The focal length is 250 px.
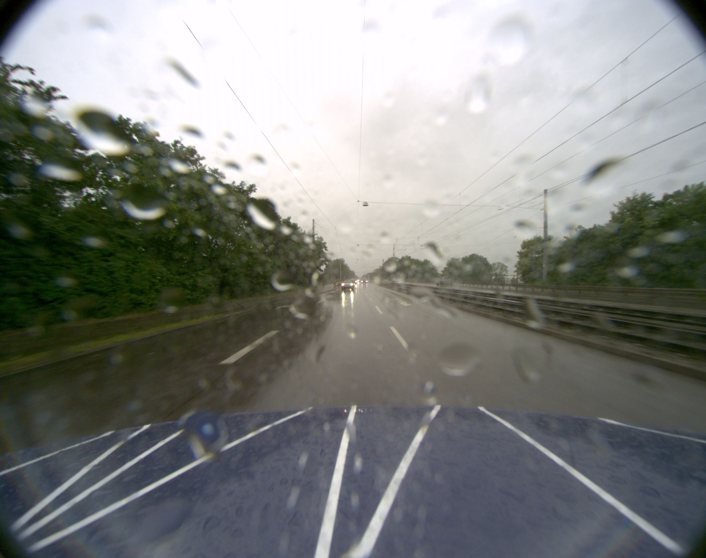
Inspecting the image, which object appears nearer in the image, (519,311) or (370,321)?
(370,321)

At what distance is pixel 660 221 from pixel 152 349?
33.3 m

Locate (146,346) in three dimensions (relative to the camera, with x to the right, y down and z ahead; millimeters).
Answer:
(-5636, 1755, 6722)

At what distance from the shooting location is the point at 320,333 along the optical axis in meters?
7.87

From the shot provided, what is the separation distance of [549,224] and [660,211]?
33.3ft

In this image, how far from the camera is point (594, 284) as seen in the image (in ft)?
79.0

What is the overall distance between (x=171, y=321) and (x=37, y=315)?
11.5ft

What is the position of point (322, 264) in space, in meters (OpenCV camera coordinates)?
(-6.76, -3.60, 52.07)

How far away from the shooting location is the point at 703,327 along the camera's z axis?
7.18 meters

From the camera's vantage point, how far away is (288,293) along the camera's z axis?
1031 inches

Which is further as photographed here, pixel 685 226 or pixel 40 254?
pixel 685 226

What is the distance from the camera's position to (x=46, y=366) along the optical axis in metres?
4.95

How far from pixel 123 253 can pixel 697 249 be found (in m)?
34.8

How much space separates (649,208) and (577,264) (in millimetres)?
7104

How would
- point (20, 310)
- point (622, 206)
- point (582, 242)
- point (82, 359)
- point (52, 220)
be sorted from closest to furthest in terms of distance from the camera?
point (82, 359) → point (20, 310) → point (52, 220) → point (622, 206) → point (582, 242)

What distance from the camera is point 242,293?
65.2 ft

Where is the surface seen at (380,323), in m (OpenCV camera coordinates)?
(0.94, 1.50, 8.99)

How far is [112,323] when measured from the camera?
31.9 ft

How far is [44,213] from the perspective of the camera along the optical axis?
887 centimetres

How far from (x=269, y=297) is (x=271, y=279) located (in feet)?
7.64

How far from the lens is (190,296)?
1429 centimetres

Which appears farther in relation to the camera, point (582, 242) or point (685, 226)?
point (582, 242)

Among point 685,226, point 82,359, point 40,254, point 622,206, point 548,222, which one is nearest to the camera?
point 82,359
